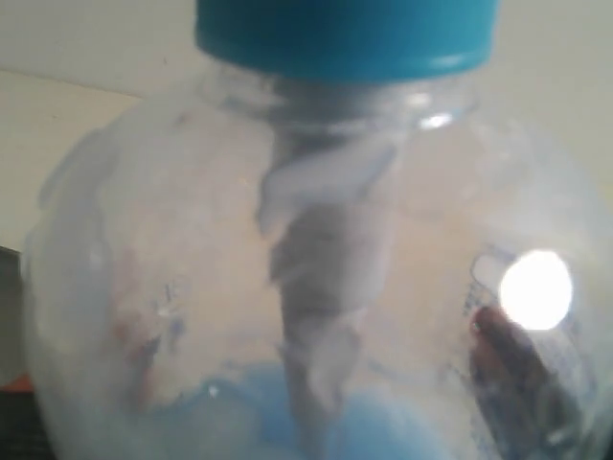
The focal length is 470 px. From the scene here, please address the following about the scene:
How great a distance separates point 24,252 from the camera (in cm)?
30.4

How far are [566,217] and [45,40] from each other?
554 mm

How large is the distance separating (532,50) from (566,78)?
0.046m

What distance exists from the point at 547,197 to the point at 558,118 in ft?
0.312

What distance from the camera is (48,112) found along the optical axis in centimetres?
47.0

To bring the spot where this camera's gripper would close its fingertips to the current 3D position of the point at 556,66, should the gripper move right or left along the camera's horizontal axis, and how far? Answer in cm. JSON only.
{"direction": "right", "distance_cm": 23.7}

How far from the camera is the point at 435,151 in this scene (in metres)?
0.439

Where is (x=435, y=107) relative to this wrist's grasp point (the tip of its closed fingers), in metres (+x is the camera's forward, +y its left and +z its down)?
(0.349, -0.127, -0.137)

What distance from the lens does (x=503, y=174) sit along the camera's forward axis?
1.458ft

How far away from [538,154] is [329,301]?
317 mm

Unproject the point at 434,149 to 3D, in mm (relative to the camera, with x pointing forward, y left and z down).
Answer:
(441, -120, -57)

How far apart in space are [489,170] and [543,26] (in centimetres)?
13.8

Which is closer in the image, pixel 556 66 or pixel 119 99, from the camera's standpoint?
pixel 556 66

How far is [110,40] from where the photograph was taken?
50.1cm

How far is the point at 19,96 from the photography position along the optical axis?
49.0cm

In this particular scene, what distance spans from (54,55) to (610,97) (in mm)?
575

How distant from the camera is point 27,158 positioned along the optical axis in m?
0.398

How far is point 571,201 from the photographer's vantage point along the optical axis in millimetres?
451

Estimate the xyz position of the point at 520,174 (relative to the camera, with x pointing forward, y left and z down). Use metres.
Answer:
(0.452, -0.205, -0.035)

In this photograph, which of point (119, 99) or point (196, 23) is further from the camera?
point (119, 99)

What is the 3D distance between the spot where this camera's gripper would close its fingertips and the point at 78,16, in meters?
0.498

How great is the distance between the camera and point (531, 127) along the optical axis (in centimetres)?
49.0

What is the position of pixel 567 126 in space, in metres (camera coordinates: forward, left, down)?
(0.485, -0.267, -0.087)

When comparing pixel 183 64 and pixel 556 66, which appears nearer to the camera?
pixel 556 66
